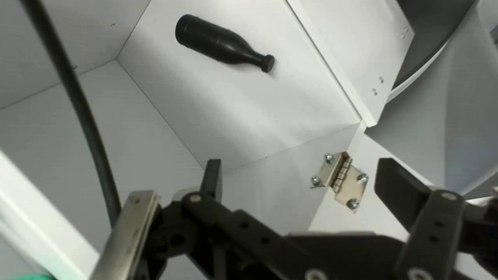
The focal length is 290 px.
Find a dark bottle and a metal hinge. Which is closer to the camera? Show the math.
Dark bottle: at (218, 43), depth ≈ 29.4 cm
Metal hinge: at (340, 176), depth ≈ 23.2 cm
Depths: 23.2 < 29.4
Closer: metal hinge
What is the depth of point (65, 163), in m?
0.35
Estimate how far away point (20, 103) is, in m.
0.33
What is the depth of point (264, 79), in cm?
31.3
